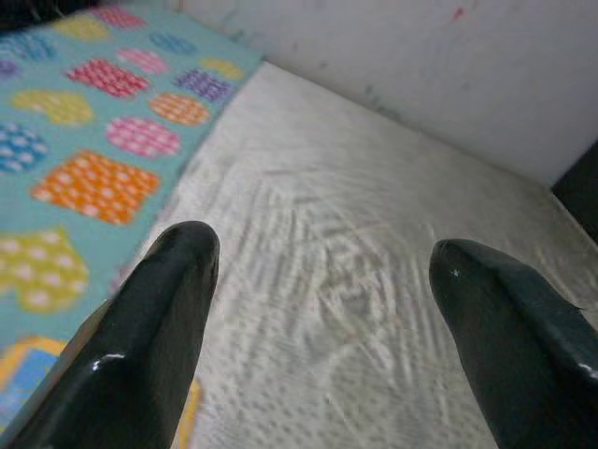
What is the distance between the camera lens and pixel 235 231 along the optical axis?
0.60 metres

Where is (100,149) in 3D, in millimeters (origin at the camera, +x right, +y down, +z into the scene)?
(-328, -125, 617)

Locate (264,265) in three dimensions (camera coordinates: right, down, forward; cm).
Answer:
(-5.6, 5.9, 57.3)

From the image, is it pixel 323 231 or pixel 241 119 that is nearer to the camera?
pixel 323 231

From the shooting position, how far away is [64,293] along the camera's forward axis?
420 millimetres

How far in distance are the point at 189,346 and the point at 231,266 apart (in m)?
0.47

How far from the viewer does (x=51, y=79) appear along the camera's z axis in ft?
2.31

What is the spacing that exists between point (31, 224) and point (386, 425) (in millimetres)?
497

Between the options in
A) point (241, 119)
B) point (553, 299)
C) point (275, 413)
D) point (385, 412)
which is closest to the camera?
point (553, 299)

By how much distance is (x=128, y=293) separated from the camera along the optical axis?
6.7 cm

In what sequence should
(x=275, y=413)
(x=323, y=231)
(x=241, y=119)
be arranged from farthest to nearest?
1. (x=241, y=119)
2. (x=323, y=231)
3. (x=275, y=413)

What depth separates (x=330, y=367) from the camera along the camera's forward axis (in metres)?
0.49

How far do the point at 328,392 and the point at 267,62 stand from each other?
1110mm

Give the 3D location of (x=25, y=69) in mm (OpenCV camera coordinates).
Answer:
(-506, -287, 695)

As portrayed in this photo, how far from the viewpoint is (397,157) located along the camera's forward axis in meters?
1.11

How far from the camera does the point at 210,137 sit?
778 millimetres

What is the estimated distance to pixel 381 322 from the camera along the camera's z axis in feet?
1.91

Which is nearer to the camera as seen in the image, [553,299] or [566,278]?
[553,299]

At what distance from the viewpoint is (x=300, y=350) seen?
488 millimetres

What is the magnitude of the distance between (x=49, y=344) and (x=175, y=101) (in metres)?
0.59

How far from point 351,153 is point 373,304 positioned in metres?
0.50

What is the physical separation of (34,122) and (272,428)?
0.58m

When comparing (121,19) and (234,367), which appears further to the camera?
(121,19)
